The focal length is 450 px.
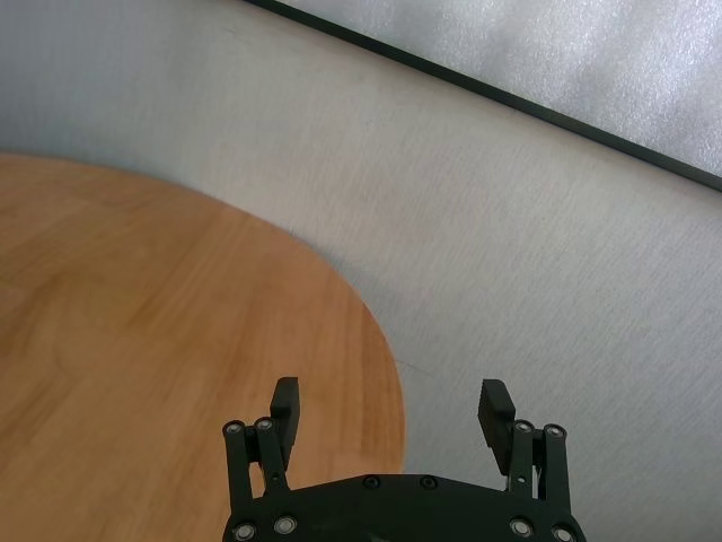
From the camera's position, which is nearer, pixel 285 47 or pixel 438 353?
pixel 285 47

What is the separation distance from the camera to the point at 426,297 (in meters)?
0.577

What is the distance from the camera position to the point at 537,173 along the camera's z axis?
1.587 feet

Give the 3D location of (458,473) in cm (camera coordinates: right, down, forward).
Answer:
(14.9, 30.6, 67.8)

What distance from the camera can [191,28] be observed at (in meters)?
0.520

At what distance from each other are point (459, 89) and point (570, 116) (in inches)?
4.53

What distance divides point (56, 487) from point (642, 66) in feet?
1.789

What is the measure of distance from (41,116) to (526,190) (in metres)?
0.659

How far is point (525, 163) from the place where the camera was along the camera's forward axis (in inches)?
19.02

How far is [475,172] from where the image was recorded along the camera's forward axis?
0.500 m

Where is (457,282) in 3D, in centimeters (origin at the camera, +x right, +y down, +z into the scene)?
(12.1, 1.1, 55.9)

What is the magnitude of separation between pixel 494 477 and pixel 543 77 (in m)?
0.551

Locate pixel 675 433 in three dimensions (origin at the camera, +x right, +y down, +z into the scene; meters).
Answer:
(0.400, 0.203, 0.561)

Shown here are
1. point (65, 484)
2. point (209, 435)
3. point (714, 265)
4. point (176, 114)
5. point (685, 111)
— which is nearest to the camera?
point (65, 484)

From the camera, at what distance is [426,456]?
2.236 feet

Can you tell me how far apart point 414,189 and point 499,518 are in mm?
456

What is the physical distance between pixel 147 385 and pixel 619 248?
0.486m

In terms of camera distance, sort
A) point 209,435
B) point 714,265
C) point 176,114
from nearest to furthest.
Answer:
1. point 209,435
2. point 714,265
3. point 176,114

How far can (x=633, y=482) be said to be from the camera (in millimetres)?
606

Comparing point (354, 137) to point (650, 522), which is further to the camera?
point (650, 522)

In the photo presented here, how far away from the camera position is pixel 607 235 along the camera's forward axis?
490 millimetres

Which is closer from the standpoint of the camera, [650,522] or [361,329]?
[361,329]

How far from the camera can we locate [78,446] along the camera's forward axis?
0.255 meters
